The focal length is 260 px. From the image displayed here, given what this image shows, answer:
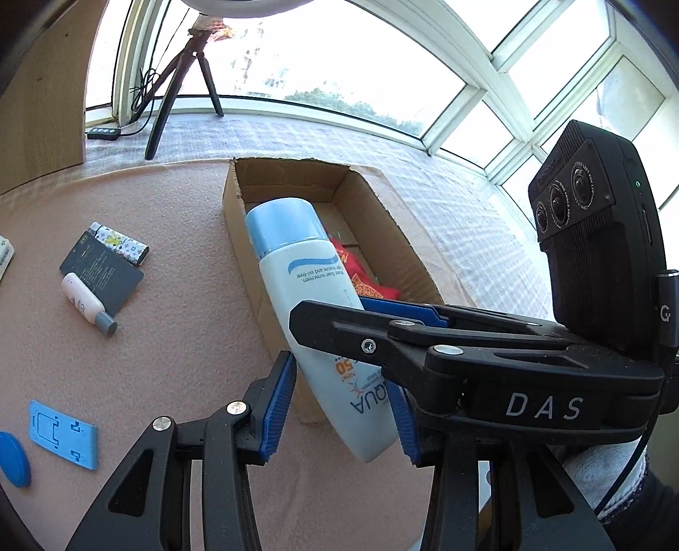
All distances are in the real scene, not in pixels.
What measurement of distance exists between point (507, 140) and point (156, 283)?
1579 millimetres

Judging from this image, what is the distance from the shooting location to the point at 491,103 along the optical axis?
0.668 m

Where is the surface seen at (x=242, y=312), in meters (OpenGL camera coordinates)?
(-0.089, -0.020, -0.223)

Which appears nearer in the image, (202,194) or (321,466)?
(321,466)

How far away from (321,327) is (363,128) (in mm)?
679

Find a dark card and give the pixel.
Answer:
(102, 271)

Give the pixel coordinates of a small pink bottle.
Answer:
(87, 307)

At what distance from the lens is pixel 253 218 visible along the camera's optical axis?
11.9 centimetres

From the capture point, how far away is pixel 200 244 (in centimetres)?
23.4

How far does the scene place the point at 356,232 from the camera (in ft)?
1.104

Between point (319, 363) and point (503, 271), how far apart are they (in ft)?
2.134

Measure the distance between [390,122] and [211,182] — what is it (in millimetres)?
626

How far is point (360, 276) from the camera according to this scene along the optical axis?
0.237 m

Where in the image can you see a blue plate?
[64, 432]

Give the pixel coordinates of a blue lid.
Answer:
[13,462]

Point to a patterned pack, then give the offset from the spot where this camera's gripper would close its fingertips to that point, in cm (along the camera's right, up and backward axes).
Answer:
(121, 244), offset (-20.6, 7.7, -4.8)

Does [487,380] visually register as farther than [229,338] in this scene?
No

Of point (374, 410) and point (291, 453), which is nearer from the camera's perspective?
point (374, 410)

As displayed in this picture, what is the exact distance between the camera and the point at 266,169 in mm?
261

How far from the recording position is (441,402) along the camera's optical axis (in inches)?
2.17

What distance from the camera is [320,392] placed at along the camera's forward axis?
0.356 feet

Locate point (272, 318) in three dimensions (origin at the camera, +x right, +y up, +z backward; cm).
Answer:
(-5.0, -2.2, -18.6)

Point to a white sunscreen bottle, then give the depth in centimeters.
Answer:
(308, 284), 11.3 centimeters
